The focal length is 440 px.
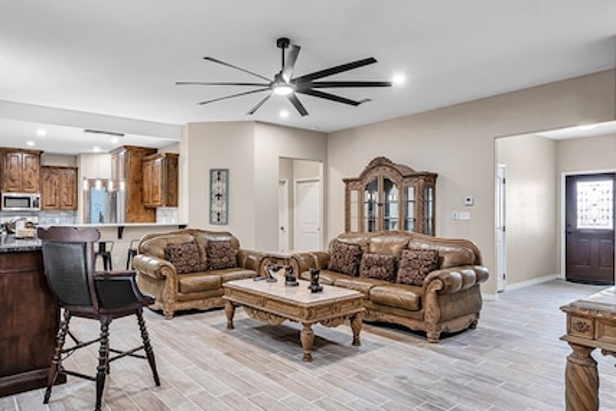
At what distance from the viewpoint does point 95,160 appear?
31.5 feet

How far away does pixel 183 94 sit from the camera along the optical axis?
5.57 m

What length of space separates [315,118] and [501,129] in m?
2.70

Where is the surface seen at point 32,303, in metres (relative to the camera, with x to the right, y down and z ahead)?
(-1.85, 0.66, 2.78)

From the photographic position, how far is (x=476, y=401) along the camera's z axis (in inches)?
114

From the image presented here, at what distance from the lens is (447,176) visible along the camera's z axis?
21.6 feet

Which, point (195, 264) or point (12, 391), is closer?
point (12, 391)

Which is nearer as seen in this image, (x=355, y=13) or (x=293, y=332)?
(x=355, y=13)

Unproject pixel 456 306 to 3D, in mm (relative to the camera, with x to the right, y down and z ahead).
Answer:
(1401, 968, 4332)

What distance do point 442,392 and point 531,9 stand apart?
294cm

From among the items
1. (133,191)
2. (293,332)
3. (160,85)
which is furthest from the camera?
(133,191)

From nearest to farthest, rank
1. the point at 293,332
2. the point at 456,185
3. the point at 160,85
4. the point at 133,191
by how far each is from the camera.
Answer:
the point at 293,332 < the point at 160,85 < the point at 456,185 < the point at 133,191

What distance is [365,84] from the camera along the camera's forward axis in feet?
12.9

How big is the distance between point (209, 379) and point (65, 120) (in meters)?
4.98

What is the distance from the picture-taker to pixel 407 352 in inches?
151

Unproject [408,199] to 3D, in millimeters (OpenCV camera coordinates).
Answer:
(1485, -84, 6744)

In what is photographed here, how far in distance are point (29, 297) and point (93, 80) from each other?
308cm

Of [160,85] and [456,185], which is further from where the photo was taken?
[456,185]

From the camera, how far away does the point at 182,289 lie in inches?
191

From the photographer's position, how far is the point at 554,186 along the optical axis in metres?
8.21

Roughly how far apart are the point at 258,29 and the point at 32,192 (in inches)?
290

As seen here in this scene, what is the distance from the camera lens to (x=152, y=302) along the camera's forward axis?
2864 mm

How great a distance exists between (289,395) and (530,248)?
6.07 meters
